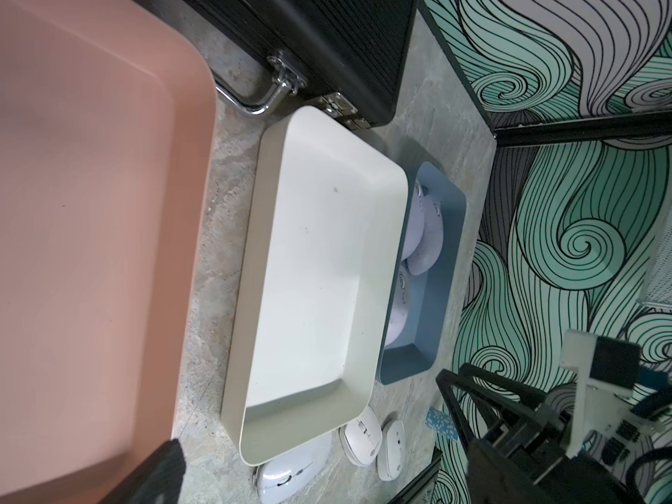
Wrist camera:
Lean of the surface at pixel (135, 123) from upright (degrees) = 88
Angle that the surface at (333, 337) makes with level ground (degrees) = 0
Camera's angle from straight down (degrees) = 50
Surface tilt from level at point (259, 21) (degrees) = 83
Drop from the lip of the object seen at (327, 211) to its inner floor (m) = 0.037
